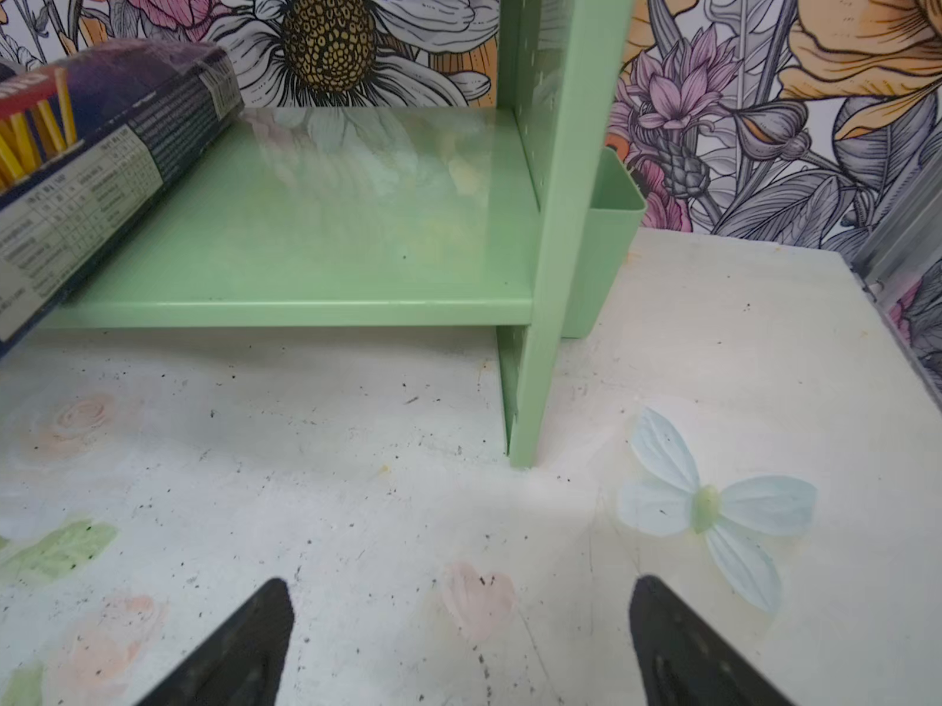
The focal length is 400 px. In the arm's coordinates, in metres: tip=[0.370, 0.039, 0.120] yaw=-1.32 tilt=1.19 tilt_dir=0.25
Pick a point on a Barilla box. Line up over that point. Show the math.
Barilla box: pixel (46, 160)
Spot straight below the gripper: (459, 671)
Error right in the picture ≈ -0.141 m
Error up in the picture ≈ 0.119 m
Picture right, in the arm's axes = (cos(yaw), sin(yaw)) = (cos(-1.32), sin(-1.32)) = (0.248, -0.969)
Picture up, in the arm's axes = (-sin(yaw), cos(yaw)) = (0.969, 0.248)
Move = error right * picture right + error up * picture up = -0.141 * (0.248, -0.969) + 0.119 * (0.969, 0.248) = (0.080, 0.166) m
New position = tip + move = (0.370, 0.039) + (0.080, 0.166) = (0.450, 0.205) m
Distance to move = sqrt(0.080^2 + 0.166^2) = 0.184 m
Lined up already (within 0.02 m)? 0.184 >= 0.02, so no
